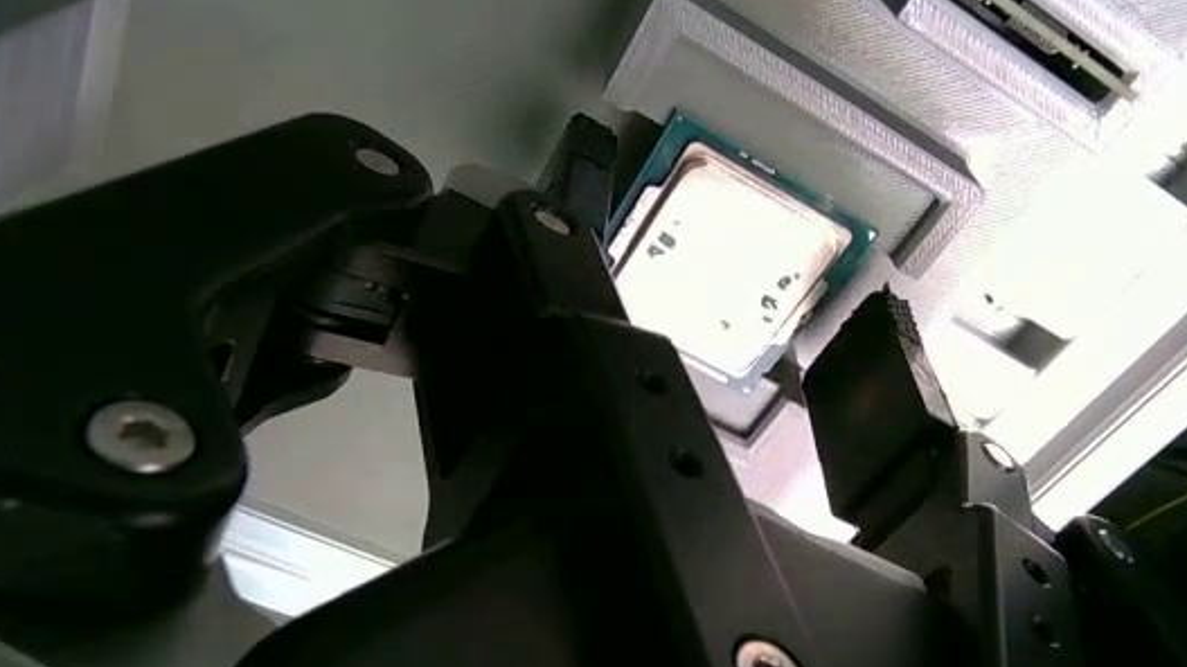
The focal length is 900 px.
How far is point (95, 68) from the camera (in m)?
0.135
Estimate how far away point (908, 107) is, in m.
0.141
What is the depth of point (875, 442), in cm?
13.8
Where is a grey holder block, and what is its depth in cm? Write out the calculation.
Position in the image: (703, 64)
Endpoints: (634, 36), (963, 222)
Apparent size = √((963 − 634)² + (222 − 36)²) = 378 px
Physical size ≈ 5.7 cm
Depth = focal length × physical size ÷ apparent size = 900 × 5.7 ÷ 378 = 13.6 cm
